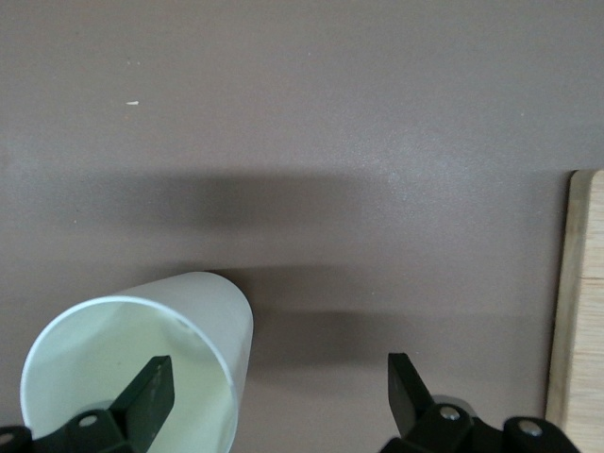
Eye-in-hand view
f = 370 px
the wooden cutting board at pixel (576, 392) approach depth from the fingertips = 0.013 m
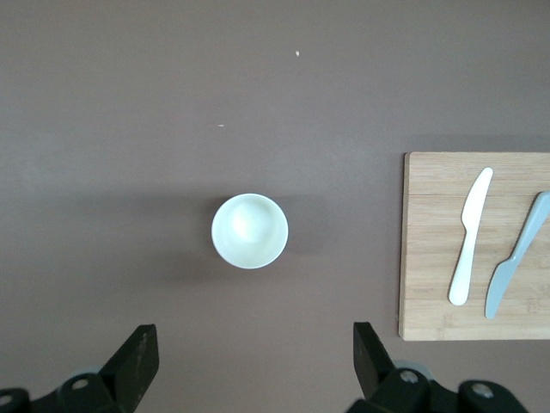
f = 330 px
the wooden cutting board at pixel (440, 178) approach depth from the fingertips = 0.246 m
